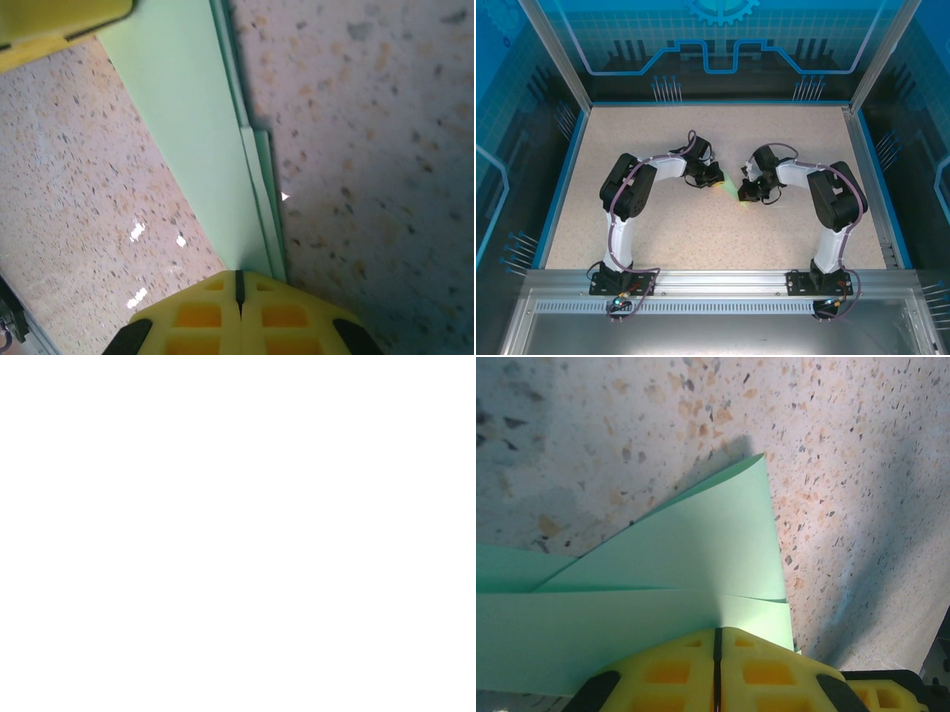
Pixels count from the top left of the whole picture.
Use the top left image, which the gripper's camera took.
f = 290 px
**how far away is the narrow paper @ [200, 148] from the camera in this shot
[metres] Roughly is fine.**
That's 0.09 metres.

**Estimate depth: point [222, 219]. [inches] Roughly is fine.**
Point [222, 219] sits about 4 inches away.

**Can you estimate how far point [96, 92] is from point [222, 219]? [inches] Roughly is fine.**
My estimate is 3 inches.

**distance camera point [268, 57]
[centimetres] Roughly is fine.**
About 7 centimetres from the camera.

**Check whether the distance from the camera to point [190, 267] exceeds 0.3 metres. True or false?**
False

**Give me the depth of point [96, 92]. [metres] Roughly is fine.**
Maybe 0.11 metres.

